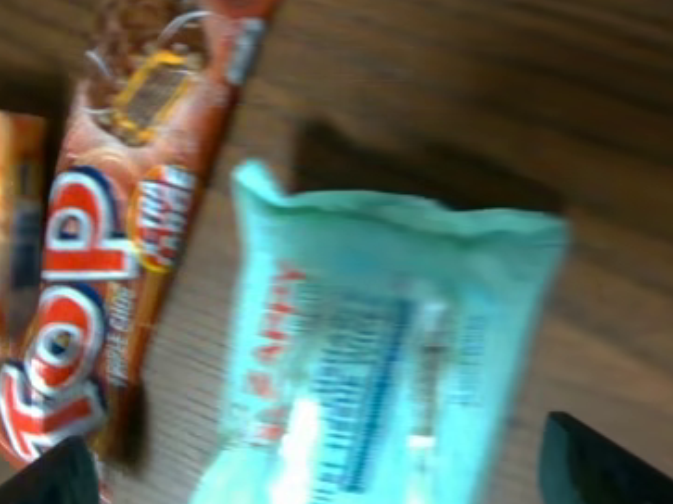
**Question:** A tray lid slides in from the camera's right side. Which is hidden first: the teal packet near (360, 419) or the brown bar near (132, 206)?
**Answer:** the teal packet

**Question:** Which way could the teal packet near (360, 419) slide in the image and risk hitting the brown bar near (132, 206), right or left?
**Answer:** left

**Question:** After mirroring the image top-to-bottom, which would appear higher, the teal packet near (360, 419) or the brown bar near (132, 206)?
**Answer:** the teal packet

